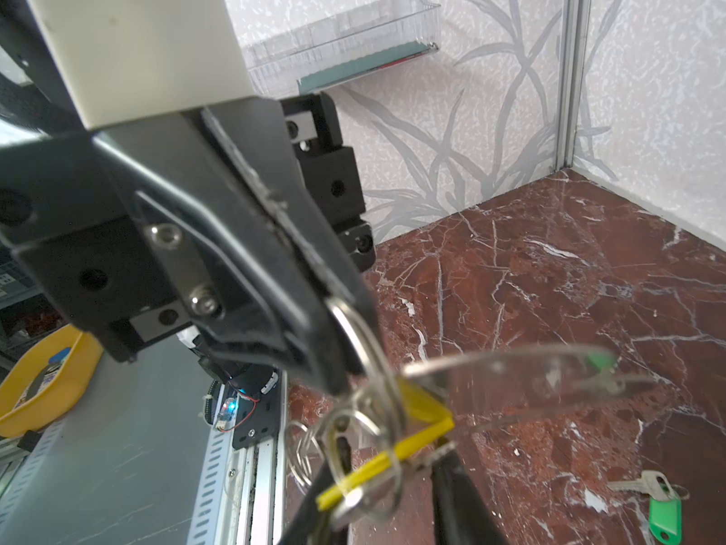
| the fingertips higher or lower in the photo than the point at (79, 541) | higher |
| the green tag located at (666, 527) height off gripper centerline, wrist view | down: 23 cm |
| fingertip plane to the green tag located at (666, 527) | 9 cm |
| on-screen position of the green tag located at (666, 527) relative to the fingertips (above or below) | below |
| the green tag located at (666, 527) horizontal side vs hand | right |
